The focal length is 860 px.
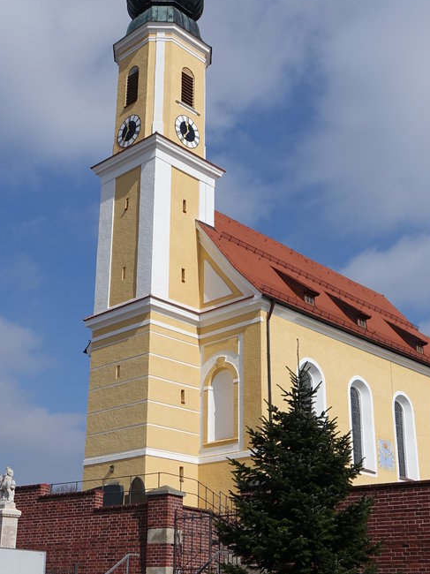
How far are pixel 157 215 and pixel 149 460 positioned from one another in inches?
317

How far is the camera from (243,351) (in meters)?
26.1

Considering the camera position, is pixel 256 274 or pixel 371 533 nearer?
pixel 371 533

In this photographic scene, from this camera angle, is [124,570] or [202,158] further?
[202,158]

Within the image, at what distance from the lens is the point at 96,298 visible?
2904 centimetres

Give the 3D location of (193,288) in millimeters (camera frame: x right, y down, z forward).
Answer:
(-697, 52, 28378)

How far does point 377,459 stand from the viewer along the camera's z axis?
96.2 ft

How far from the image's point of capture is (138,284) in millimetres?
27584

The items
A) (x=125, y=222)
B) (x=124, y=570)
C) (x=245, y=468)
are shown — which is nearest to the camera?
(x=245, y=468)

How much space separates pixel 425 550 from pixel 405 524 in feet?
1.79

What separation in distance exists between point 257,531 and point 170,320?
1489 centimetres

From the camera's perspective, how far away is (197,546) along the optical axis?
17699mm

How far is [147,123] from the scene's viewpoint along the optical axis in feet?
98.2

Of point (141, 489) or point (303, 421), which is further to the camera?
point (141, 489)

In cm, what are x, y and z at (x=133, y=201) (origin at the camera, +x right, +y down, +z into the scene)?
(-272, -284, 2907)

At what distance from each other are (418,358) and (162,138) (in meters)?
13.0

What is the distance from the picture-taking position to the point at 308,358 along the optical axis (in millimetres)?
27307

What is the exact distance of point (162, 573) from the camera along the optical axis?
16.8m

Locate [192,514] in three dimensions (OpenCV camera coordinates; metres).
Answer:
(-0.46, 4.77, 17.80)

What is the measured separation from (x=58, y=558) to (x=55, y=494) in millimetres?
1579

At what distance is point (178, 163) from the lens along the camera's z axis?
29468mm

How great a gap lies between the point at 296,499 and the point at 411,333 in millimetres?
25683

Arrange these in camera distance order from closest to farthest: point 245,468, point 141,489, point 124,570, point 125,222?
point 245,468 < point 124,570 < point 141,489 < point 125,222
